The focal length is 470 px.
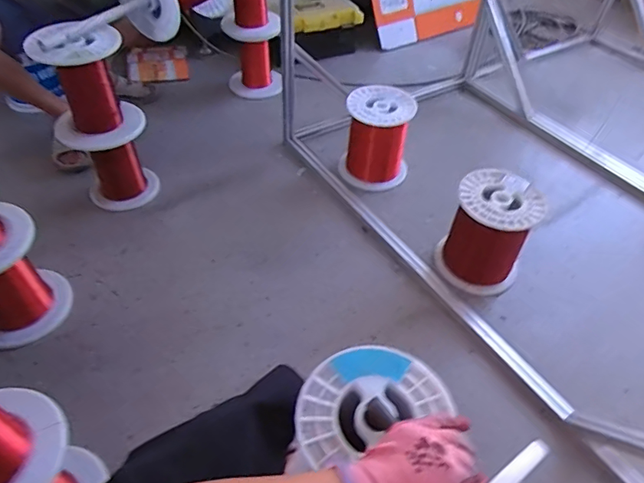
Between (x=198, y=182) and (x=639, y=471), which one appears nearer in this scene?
(x=639, y=471)

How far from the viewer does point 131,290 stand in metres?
1.14

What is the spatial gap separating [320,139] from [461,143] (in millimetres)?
562

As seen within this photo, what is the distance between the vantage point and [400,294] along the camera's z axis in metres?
1.14

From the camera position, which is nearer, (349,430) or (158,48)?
(349,430)

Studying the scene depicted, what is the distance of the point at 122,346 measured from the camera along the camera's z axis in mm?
1062

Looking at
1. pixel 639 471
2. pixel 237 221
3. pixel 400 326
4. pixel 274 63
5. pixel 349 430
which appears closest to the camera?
pixel 349 430

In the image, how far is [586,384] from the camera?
103.5cm

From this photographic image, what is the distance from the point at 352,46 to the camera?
1.94 m

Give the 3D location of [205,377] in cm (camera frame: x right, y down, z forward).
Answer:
(-25.4, 29.6, 103.3)

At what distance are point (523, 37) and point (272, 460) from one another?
216.1 centimetres

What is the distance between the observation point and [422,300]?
1.13 metres

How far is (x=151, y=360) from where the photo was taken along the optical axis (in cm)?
104.4

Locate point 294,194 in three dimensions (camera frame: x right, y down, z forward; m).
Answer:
(-0.082, -0.138, 1.388)

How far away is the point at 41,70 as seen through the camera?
5.037 feet

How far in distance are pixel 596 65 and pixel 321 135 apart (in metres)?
1.19

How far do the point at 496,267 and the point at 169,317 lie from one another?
0.79m

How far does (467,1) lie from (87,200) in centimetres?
183.4

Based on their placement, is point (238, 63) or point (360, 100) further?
point (238, 63)

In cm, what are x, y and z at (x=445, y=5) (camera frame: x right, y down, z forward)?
(54.6, -104.6, 210.5)

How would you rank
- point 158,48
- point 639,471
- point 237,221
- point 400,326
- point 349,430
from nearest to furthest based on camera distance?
point 349,430 < point 639,471 < point 400,326 < point 237,221 < point 158,48

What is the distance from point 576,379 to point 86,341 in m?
1.09

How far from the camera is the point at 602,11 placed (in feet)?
6.73
